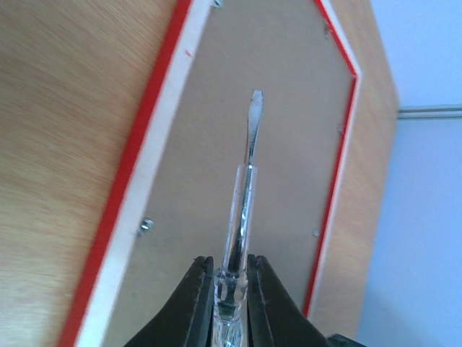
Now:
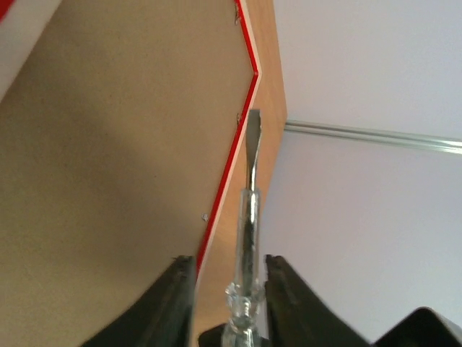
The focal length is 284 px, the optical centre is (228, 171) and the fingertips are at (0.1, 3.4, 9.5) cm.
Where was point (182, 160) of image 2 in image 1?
[286, 187]
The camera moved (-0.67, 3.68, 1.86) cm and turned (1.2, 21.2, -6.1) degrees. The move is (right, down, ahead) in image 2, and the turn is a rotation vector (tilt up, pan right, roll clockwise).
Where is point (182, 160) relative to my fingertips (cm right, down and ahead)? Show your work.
In image 1: (286, 187)
Lens distortion: small
Corrected for the turn = (286, 187) rotated by (-1.2, -21.2, 6.1) degrees = (178, 193)
Disparity in y = 193 - 160 = 33 px
Pixels from centre = 193 - 171 = 22 px
Depth = (focal length * move down - pixels from centre * move ahead) / disparity = (284 * 3.68 - 22 * 1.86) / 33 = (1045.12 - 40.92) / 33 = 1004.2 / 33 = 30.4 cm
Right of the camera = (x - centre x) * depth / focal length = (182 - 228) * 30.4 / 284 = -4.9 cm
Down from the camera = (y - centre y) * depth / focal length = (160 - 171) * 30.4 / 284 = -1.2 cm
From the fingertips = (right, down, depth) - fingertips = (-4.9, -1.2, 30.4) - (0.1, 3.4, 9.5) = (-5.0, -4.6, 20.9) cm
Would the fingertips close on that exact spot? no
